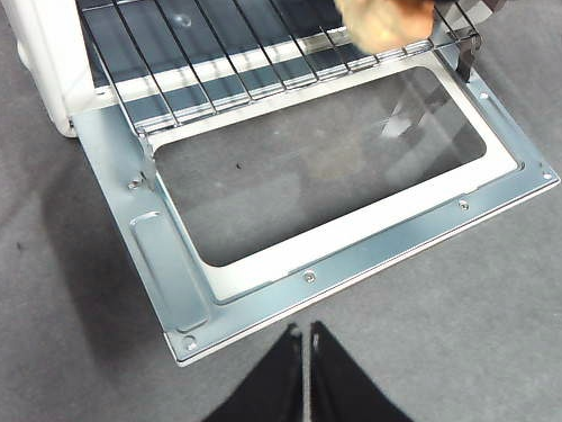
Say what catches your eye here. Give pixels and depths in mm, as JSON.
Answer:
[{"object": "dropped door", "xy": [310, 272], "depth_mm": 294}]

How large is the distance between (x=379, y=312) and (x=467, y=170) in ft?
0.380

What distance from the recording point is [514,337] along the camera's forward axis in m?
0.344

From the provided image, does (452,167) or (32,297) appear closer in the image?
(32,297)

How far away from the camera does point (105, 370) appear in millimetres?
289

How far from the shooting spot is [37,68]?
0.274 metres

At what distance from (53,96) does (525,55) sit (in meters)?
0.411

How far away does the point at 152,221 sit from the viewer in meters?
0.291

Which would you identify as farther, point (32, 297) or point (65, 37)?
point (32, 297)

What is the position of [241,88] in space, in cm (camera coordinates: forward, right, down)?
(34.5, -2.7, -8.2)

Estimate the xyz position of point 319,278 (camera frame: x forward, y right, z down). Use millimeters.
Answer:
(293, 22, 39)

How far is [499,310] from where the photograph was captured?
0.351 meters

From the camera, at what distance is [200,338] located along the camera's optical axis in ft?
0.862

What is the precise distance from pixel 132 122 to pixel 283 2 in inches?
6.55

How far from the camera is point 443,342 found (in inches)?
13.08

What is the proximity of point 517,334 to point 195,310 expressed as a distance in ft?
0.733

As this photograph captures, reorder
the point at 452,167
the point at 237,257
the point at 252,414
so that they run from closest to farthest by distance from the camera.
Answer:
the point at 252,414 → the point at 237,257 → the point at 452,167

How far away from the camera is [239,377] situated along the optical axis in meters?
0.301
